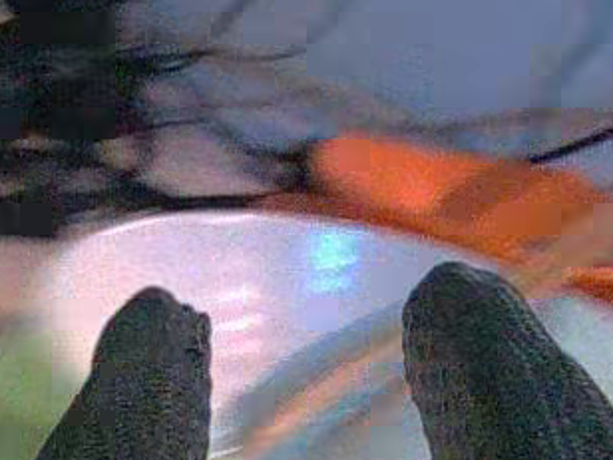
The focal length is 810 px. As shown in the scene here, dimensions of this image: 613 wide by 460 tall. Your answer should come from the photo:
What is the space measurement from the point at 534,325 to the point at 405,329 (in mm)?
22

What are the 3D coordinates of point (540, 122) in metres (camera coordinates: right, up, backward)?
(0.152, 0.069, -0.536)

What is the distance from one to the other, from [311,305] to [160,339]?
147 mm

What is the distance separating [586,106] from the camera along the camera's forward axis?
52.5 centimetres

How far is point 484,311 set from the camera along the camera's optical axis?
0.292 feet

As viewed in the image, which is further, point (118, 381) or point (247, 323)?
point (247, 323)

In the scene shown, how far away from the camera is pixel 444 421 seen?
0.08 metres

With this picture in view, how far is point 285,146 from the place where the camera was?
575 mm

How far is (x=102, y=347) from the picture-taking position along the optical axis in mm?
88

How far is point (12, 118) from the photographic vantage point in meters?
0.37

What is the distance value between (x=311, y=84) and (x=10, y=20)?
21.0cm

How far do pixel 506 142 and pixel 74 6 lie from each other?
30.2 cm

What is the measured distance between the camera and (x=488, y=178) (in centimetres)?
46.0

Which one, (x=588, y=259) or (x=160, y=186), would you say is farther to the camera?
(x=160, y=186)

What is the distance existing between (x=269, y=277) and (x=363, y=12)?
367mm

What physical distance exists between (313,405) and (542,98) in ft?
1.25

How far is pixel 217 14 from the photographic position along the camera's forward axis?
0.59 meters

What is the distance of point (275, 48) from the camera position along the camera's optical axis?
23.01 inches

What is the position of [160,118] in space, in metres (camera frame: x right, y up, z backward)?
(-0.109, 0.082, -0.594)

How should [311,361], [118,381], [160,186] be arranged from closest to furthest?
[118,381]
[311,361]
[160,186]

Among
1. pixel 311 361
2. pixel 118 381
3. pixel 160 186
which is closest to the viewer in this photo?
pixel 118 381

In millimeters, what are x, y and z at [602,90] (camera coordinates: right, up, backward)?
(186, 87, -521)
